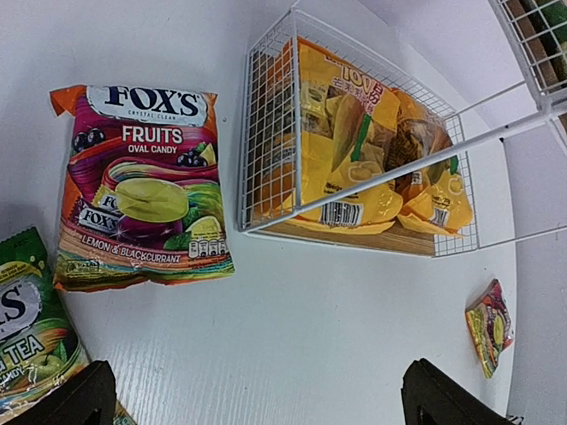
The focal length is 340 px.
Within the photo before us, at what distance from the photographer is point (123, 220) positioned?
20.2 centimetres

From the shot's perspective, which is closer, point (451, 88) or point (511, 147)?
point (451, 88)

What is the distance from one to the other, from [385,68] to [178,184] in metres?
0.41

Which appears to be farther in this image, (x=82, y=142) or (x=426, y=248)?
(x=426, y=248)

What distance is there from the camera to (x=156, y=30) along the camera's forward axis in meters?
0.28

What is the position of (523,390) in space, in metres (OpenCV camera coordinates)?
(0.570, 0.413, 0.589)

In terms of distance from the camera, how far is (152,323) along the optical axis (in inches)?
9.02

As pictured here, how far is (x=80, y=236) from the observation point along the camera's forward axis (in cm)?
18.3

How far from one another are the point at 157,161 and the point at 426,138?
0.901ft

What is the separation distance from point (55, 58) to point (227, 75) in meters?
0.16

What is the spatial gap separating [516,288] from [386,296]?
1.848 ft

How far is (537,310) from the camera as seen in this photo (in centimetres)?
63.5

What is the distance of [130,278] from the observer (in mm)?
207

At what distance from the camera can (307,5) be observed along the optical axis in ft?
1.38

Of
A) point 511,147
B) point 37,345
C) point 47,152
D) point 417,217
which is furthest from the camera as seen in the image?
point 511,147

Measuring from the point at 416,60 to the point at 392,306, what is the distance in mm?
464

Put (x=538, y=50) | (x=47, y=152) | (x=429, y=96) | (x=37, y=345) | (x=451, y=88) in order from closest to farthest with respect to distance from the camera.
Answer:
(x=538, y=50)
(x=37, y=345)
(x=47, y=152)
(x=429, y=96)
(x=451, y=88)

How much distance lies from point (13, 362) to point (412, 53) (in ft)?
2.36

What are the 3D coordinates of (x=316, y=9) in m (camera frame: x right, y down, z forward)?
(0.052, -0.291, 0.430)

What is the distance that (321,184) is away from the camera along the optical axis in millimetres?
254

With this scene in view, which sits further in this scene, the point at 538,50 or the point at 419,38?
the point at 419,38

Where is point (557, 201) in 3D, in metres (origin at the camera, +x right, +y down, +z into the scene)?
(0.696, -0.026, 0.673)

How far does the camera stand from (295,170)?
231mm
